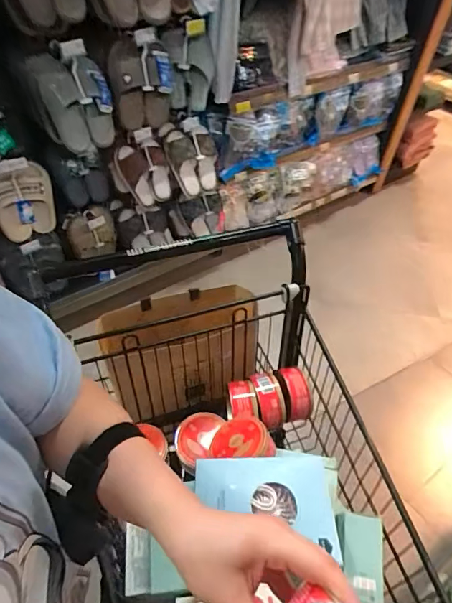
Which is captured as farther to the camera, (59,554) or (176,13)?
(176,13)

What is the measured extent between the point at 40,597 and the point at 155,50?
1617mm

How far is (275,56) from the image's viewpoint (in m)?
1.830

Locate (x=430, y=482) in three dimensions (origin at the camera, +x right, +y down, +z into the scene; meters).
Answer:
(0.835, 0.738, 1.651)

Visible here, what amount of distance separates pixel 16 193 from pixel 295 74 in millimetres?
1342

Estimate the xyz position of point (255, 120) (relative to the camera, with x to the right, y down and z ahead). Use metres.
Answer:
(0.135, -0.821, 1.831)

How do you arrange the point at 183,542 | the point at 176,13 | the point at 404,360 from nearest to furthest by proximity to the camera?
the point at 183,542, the point at 176,13, the point at 404,360

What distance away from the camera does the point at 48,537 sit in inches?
13.52

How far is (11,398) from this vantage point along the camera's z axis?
1.023 ft

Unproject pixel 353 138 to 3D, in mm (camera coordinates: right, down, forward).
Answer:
(835, -1071, 2649)

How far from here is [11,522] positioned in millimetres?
277

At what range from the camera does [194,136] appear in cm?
178.8

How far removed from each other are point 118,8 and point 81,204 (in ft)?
2.712

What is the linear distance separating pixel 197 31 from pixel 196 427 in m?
1.439

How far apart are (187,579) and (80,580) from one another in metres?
0.171

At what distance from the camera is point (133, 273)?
6.645ft

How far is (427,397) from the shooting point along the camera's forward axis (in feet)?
6.225

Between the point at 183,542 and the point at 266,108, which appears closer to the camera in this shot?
the point at 183,542

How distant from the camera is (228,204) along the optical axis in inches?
84.54

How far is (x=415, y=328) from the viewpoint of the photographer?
7.142 ft

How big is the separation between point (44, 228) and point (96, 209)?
0.317 meters

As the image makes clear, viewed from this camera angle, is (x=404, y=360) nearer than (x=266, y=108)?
No

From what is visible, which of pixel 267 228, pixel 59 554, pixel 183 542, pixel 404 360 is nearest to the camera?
pixel 183 542
